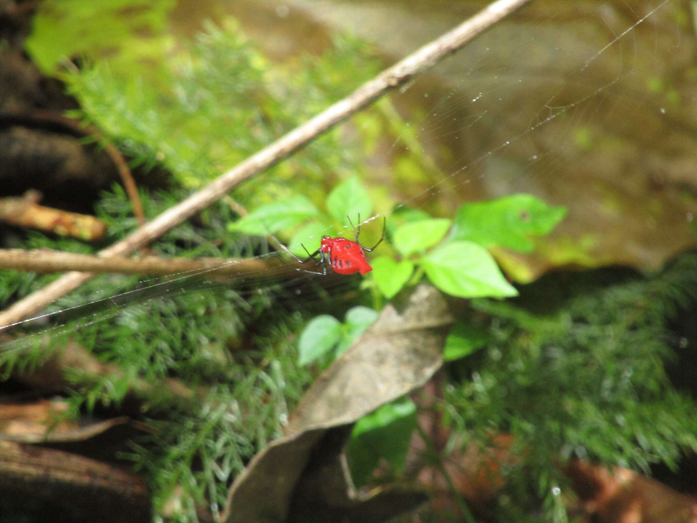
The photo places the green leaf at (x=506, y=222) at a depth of 134 mm.
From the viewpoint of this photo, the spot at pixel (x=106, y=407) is 162 mm away.
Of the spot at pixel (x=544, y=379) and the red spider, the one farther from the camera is the spot at pixel (x=544, y=379).
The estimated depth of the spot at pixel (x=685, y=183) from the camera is 194 mm.
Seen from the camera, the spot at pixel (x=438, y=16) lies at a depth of 182 mm.
